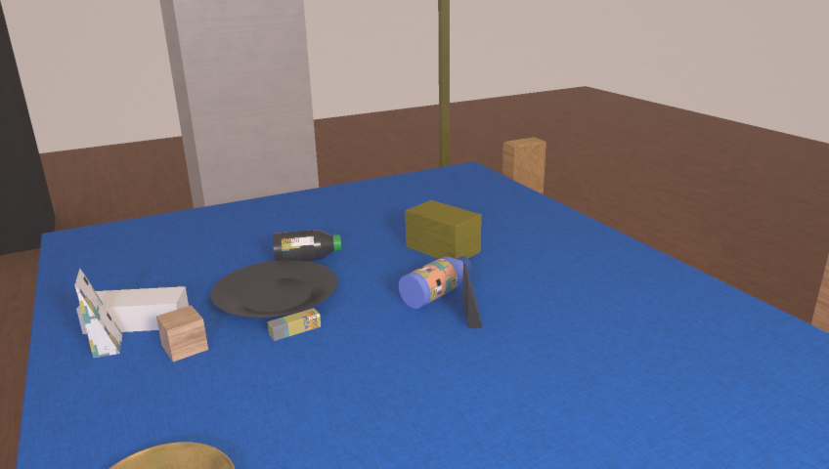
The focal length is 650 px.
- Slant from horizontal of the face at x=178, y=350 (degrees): 90
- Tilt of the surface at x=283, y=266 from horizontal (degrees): 19
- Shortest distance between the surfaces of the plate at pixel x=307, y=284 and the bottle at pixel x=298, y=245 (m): 0.008
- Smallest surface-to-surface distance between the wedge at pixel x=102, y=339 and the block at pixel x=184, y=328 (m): 0.057
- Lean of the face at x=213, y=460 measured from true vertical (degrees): 60
